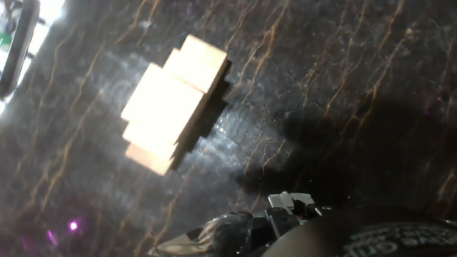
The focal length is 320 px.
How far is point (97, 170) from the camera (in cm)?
40.4
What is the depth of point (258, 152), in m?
0.408
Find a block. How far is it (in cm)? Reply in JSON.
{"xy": [141, 156], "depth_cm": 35.6}
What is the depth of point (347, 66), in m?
0.408
